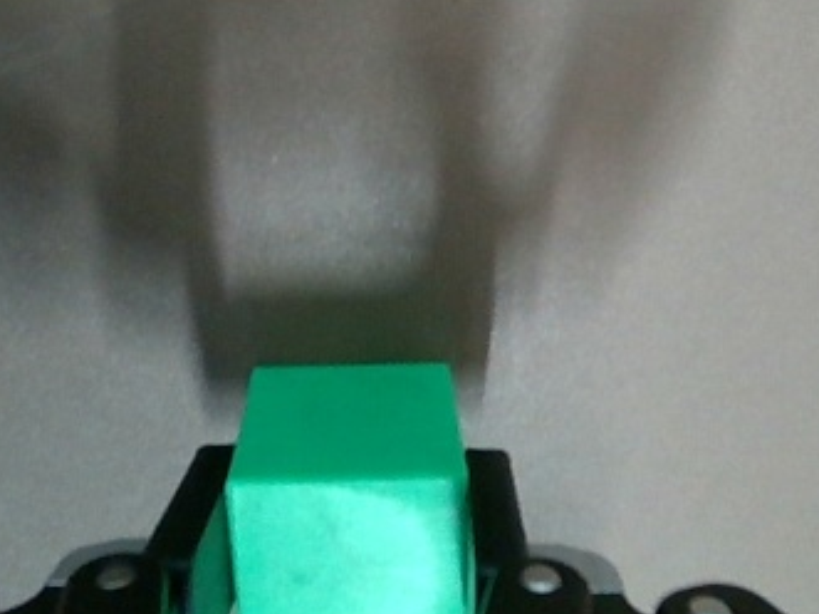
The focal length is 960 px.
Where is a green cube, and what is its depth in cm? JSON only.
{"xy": [347, 469], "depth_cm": 13.9}
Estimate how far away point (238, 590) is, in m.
0.140
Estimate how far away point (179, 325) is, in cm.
16.9
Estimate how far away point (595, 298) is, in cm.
16.6
